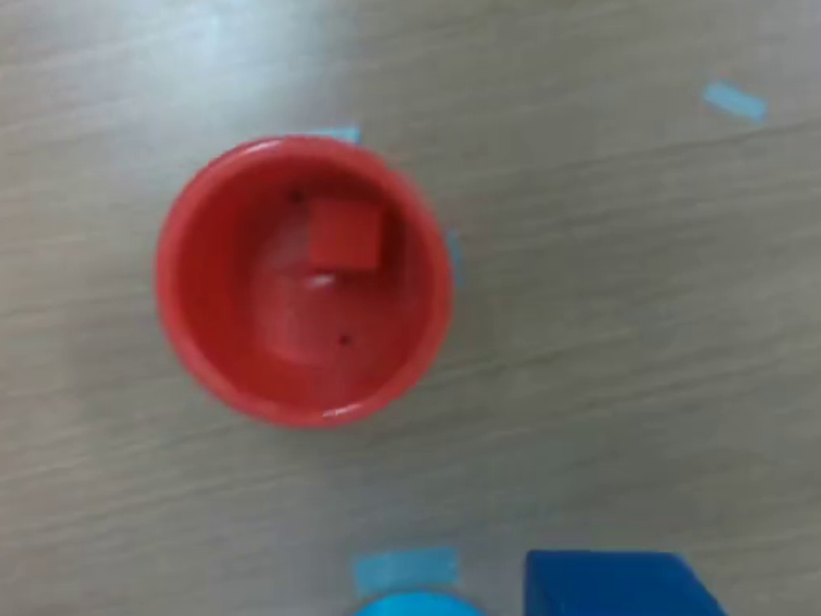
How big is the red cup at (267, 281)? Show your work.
Real span ≈ 9.4 cm
Edges: (156, 281), (451, 281)
Span in the image = 451 − 156 = 295 px
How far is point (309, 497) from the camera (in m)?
0.40
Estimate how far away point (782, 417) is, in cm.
39.8
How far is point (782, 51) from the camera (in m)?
0.37
